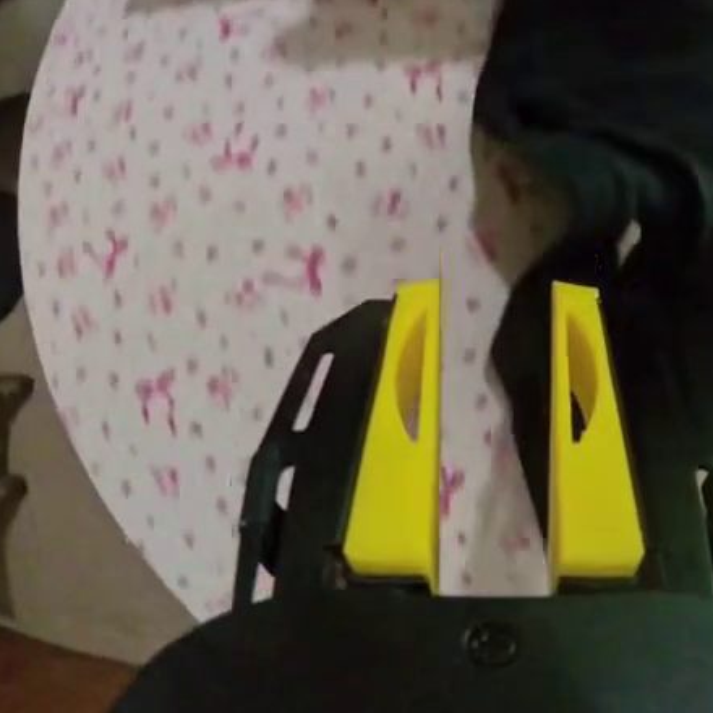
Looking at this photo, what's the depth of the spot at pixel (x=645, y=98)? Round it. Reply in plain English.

The spot at pixel (x=645, y=98) appears at a camera distance of 8 in.

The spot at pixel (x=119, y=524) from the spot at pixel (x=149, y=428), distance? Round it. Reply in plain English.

The spot at pixel (x=149, y=428) lies at a distance from the spot at pixel (x=119, y=524) of about 2 in.

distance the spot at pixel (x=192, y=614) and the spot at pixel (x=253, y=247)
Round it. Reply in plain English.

The actual distance between the spot at pixel (x=192, y=614) and the spot at pixel (x=253, y=247) is close to 7 in.

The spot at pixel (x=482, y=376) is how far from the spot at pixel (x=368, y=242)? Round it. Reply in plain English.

The segment joining the spot at pixel (x=368, y=242) and the spot at pixel (x=482, y=376) has a length of 3 in.

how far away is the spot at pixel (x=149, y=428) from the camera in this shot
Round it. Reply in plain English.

From the lens, the spot at pixel (x=149, y=428) is about 9 in away.

